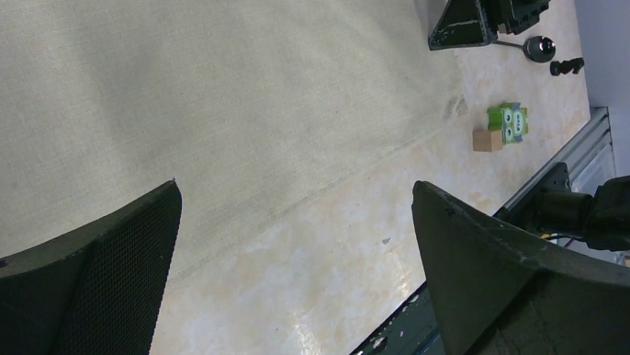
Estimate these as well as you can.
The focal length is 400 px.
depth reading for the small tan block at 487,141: 486 millimetres.
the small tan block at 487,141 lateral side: Right.
